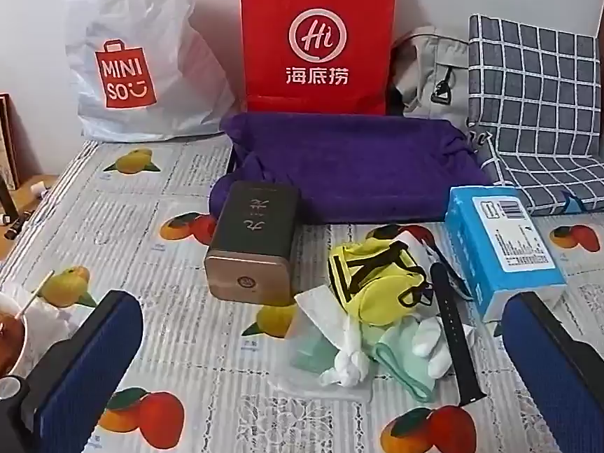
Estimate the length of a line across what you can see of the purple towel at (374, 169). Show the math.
Physical span ≈ 34.2 cm
Edge pixels: (234, 165), (483, 173)
Span in pixels = √((483 − 234)² + (173 − 165)²) = 249 px
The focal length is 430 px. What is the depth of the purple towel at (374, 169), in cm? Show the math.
Depth = focal length × physical span ÷ span in pixels = 430 × 34.2 ÷ 249 = 59.1 cm
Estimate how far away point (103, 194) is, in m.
0.533
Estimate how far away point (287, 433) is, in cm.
30.2
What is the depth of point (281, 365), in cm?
35.3
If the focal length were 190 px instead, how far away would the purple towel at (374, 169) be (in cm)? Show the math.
Depth = focal length × physical span ÷ span in pixels = 190 × 34.2 ÷ 249 = 26.1 cm
